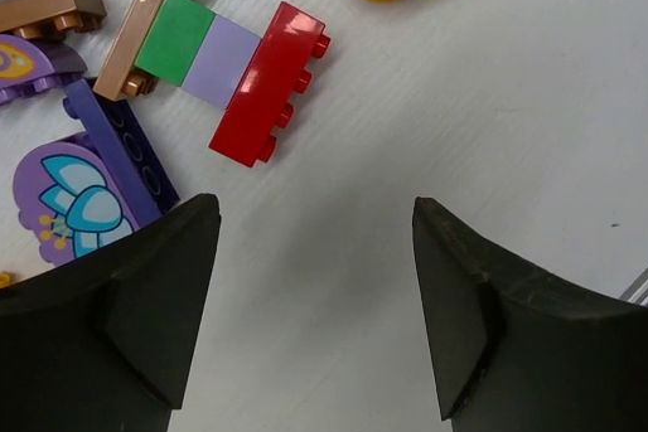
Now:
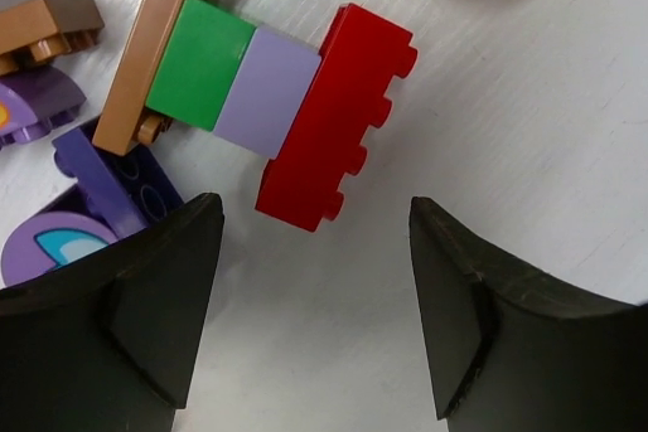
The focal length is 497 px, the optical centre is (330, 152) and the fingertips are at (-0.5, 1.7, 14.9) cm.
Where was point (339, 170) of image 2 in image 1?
[271, 122]
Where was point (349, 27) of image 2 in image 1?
[281, 18]
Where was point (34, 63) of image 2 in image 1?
[54, 35]
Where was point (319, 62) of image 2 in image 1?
[259, 41]
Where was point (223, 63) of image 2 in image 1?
[192, 38]
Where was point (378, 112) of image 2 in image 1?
[301, 81]
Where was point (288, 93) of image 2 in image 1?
[235, 62]
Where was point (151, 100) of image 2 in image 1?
[139, 61]
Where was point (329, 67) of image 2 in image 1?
[266, 45]
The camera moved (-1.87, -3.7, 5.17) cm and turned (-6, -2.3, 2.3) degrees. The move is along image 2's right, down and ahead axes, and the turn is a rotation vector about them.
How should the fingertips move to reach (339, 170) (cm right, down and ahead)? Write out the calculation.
Match in image 1: (271, 122)
Lens distortion: small
With the camera's turn undone = (271, 122) rotated by (6, 2.3, -2.3) degrees = (288, 71)
Shift in y = 71 - 170 = -99 px
Pixels from centre = 71 - 152 = -81 px
Depth = (focal length × move down - pixels from centre × move ahead) / shift = (497 × (-3.7) - (-81) × 5.17) / (-99) = (-1838.9 - (-418.77)) / (-99) = -1420.13 / (-99) = 14.3 cm
Right of the camera = (x - centre x) × depth / focal length = (339 - 330) × 14.3 / 497 = 0.3 cm
Down from the camera = (y - centre y) × depth / focal length = (170 - 152) × 14.3 / 497 = 0.5 cm
Offset = (right, down, depth) - fingertips = (0.3, 0.5, 14.3) - (-0.5, 1.7, 14.9) = (0.8, -1.2, -0.6) cm
Between the fingers? maybe
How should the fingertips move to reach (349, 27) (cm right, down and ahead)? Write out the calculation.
Match in image 1: (281, 18)
Lens distortion: small
With the camera's turn undone = (281, 18) rotated by (6, 2.3, -2.3) degrees = (293, -37)
Shift in y = -37 - 27 = -64 px
Pixels from centre = -37 - 152 = -189 px
Depth = (focal length × move down - pixels from centre × move ahead) / shift = (497 × (-3.7) - (-189) × 5.17) / (-64) = (-1838.9 - (-977.13)) / (-64) = -861.77 / (-64) = 13.5 cm
Right of the camera = (x - centre x) × depth / focal length = (349 - 330) × 13.5 / 497 = 0.5 cm
Down from the camera = (y - centre y) × depth / focal length = (27 - 152) × 13.5 / 497 = -3.4 cm
Offset = (right, down, depth) - fingertips = (0.5, -3.4, 13.5) - (-0.5, 1.7, 14.9) = (1.0, -5.1, -1.4) cm
Between the fingers? no
